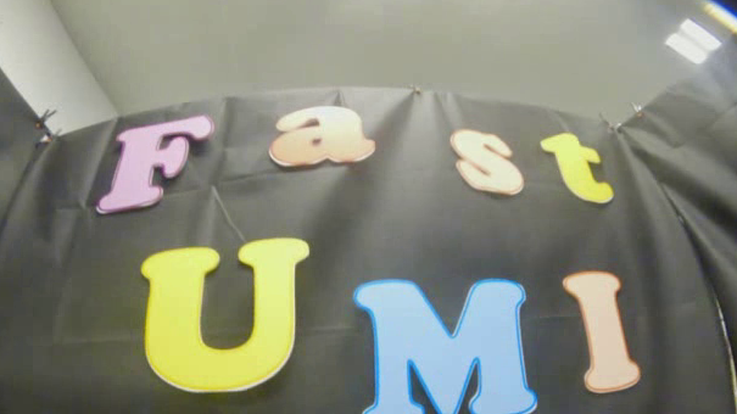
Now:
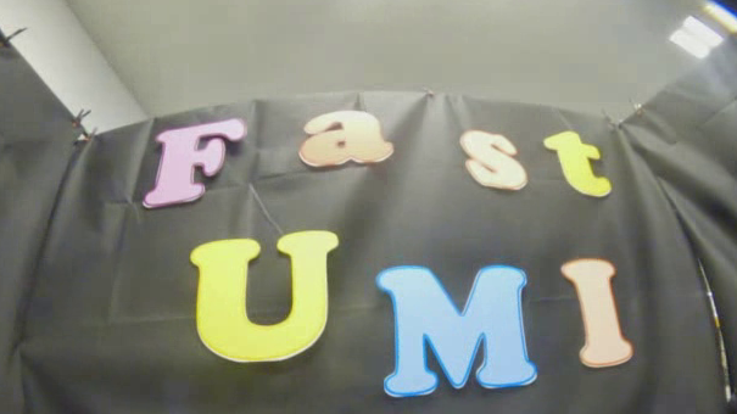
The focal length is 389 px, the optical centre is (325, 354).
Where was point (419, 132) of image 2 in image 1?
[405, 130]
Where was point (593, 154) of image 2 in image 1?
[593, 157]
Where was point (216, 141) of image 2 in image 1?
[179, 140]
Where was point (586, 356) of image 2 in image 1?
[590, 380]
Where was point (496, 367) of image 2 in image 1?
[491, 395]
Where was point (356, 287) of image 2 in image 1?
[330, 305]
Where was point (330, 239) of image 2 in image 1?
[300, 248]
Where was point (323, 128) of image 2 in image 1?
[297, 125]
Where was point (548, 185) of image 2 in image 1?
[546, 190]
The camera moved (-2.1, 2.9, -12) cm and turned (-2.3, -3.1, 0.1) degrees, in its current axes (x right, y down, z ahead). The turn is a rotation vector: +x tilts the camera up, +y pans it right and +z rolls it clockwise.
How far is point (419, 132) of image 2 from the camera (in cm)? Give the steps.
Match in image 1: (405, 130)
Lens distortion: too large to triangulate
Depth ≈ 91.5 cm
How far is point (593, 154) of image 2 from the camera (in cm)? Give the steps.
Match in image 1: (593, 157)
Lens distortion: too large to triangulate
Depth ≈ 86.2 cm
